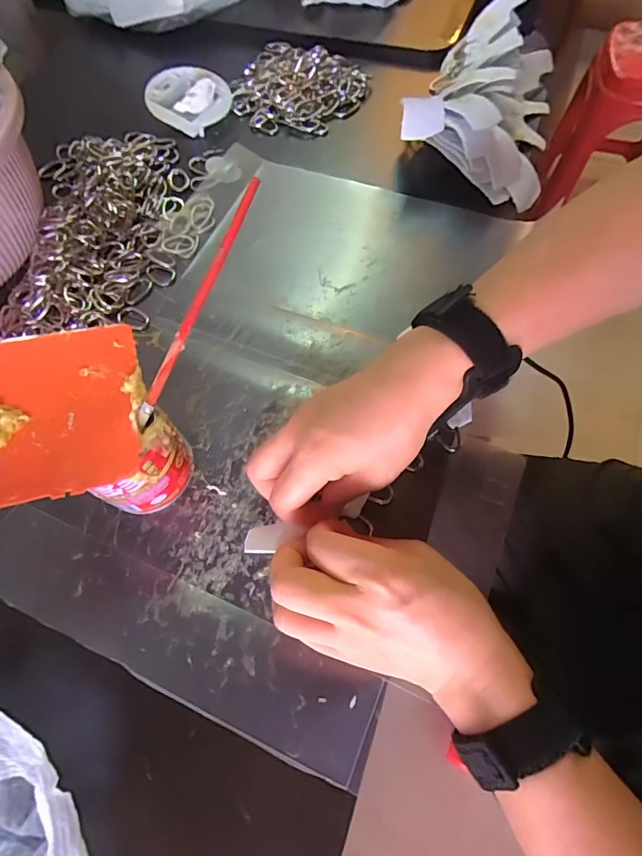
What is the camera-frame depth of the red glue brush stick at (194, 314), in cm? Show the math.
Edge pixels: (255, 176), (138, 428)
True size parallel to the image plane: about 16.3 cm
Size in the image = sqrt((255 - 138)^2 + (428 - 176)^2) = 278 px
Focal length: about 450 px
Depth = focal length * true size / size in the image = 450 * 16.3 / 278 = 26.4 cm
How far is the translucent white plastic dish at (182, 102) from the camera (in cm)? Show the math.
Edge pixels: (144, 100), (232, 100)
True size parallel to the image plane: about 9.4 cm
Size in the image = 232 - 144 = 88 px
Depth = focal length * true size / size in the image = 450 * 9.4 / 88 = 48.1 cm
